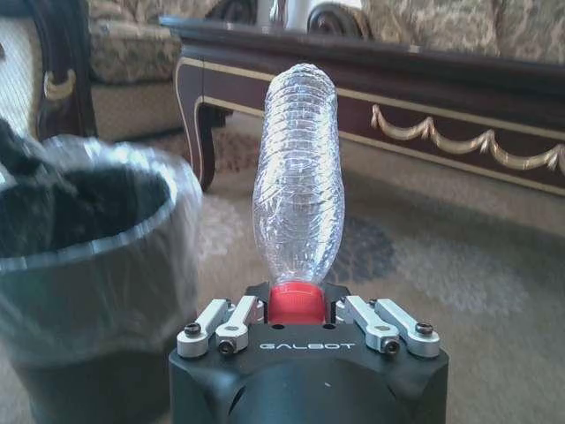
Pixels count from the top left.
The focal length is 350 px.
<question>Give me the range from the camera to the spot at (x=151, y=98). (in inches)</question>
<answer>56.9 in</answer>
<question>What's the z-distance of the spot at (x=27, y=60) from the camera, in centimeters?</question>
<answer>106.6 cm</answer>
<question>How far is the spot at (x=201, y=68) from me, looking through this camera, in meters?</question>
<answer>0.946 m</answer>
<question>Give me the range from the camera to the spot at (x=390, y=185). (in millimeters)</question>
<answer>1401 mm</answer>
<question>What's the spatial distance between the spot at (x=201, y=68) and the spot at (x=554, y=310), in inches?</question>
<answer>42.3 in</answer>
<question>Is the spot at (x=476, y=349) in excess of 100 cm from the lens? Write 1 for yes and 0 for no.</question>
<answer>0</answer>
